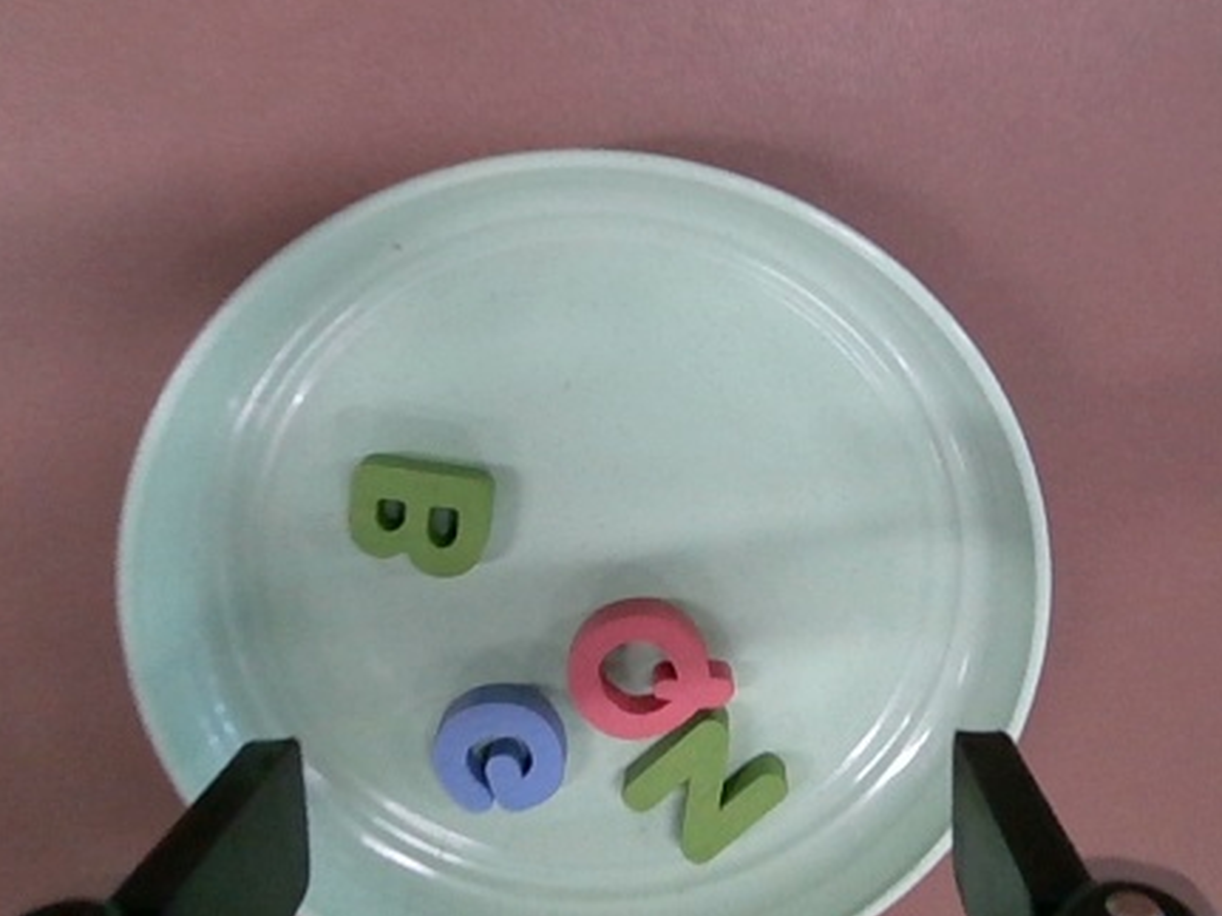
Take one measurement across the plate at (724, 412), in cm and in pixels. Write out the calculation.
Real size ~ 19.6 cm
Edges: (120, 578), (1047, 578)
Size in pixels = 1047 - 120 = 927 px
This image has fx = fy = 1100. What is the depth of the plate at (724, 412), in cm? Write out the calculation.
Distance = focal length * real size / size in pixels = 1100 * 19.6 / 927 = 23.3 cm
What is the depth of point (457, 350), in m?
0.24
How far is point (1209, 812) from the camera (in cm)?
28.0
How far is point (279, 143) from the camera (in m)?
0.23
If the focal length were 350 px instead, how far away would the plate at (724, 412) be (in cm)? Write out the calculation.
Distance = focal length * real size / size in pixels = 350 * 19.6 / 927 = 7.4 cm
